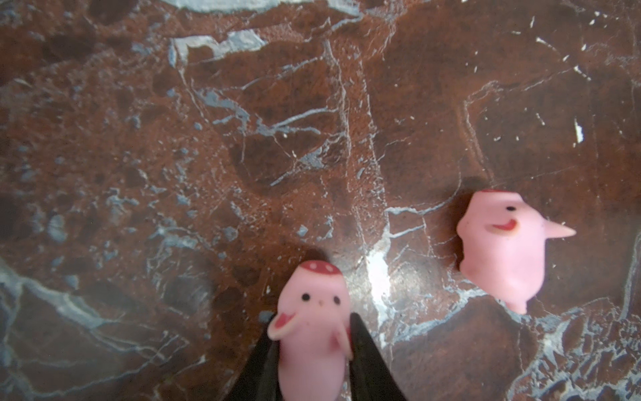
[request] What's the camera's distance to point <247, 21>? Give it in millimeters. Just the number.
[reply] 92
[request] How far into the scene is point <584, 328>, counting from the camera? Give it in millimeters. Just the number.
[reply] 136
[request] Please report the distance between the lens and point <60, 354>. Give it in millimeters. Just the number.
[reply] 83
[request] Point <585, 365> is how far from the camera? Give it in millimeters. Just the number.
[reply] 137
